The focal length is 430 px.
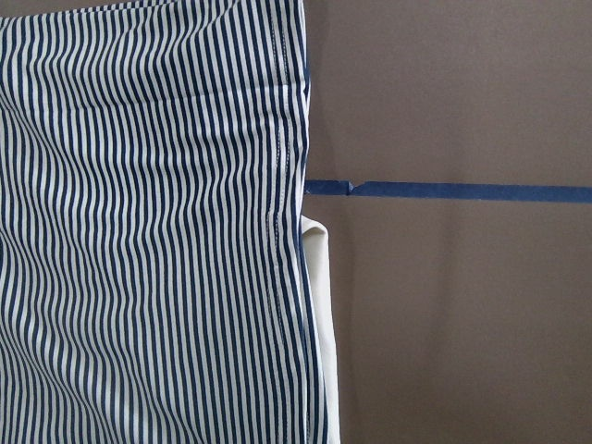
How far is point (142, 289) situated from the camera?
0.295m

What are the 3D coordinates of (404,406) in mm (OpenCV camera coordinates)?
(70, 121, 278)

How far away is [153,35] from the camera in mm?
293

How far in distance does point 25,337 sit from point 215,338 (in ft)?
0.471

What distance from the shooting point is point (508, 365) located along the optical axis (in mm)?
268

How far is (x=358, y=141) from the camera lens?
0.280m

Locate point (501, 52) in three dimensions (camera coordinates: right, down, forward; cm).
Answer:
(12.8, -10.5, 26.7)

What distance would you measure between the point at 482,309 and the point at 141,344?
22.7 centimetres

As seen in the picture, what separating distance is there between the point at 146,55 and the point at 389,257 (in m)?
0.212

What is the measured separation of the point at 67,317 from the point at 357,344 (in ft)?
0.669

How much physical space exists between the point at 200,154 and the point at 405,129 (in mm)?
138

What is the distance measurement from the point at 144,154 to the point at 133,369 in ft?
0.487

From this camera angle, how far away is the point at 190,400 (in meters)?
0.287

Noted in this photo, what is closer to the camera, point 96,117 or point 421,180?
point 421,180

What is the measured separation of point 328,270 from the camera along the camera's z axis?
0.271 meters

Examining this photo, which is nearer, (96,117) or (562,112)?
(562,112)

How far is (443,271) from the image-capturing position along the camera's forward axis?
10.77 inches

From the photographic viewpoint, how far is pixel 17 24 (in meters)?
0.312

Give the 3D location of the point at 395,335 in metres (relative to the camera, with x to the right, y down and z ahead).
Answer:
(0.064, 0.075, 0.279)

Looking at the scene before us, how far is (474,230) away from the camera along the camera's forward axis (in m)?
0.270
